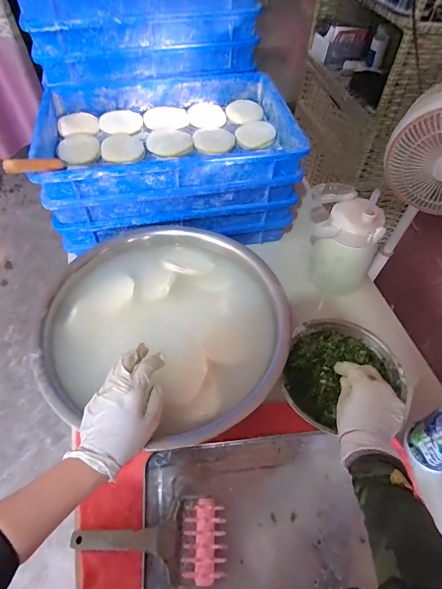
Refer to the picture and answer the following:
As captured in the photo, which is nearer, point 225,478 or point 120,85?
point 225,478

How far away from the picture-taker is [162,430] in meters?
0.44

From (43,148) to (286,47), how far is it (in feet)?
4.57

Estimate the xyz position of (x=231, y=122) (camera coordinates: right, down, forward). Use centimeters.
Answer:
(2.3, -37.3, 76.2)

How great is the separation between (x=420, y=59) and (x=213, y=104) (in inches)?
20.44

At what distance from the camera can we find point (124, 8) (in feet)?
2.11

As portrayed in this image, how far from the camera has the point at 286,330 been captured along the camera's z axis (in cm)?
51.6

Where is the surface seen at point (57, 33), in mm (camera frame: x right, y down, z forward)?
(-301, -482, 647)

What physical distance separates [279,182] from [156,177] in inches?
8.73

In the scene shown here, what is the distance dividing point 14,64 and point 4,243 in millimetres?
840

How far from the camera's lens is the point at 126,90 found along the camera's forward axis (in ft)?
2.40

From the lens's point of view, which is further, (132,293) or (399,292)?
(399,292)

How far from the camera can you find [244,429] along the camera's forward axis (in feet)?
1.74

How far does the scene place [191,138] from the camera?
2.285 feet

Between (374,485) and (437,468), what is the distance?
0.663 feet

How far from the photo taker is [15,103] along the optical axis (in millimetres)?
1755

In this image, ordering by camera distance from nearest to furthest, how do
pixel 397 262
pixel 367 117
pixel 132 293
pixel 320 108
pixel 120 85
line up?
pixel 132 293 → pixel 120 85 → pixel 367 117 → pixel 320 108 → pixel 397 262

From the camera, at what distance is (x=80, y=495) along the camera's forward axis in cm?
36.6

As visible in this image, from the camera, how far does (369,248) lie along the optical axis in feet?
2.10

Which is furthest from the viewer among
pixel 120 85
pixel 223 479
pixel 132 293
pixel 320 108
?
pixel 320 108

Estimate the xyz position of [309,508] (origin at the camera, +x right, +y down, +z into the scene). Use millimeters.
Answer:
(123, 296, 485)

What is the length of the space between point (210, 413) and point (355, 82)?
1.11 metres

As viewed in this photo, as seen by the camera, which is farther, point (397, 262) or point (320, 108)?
point (397, 262)
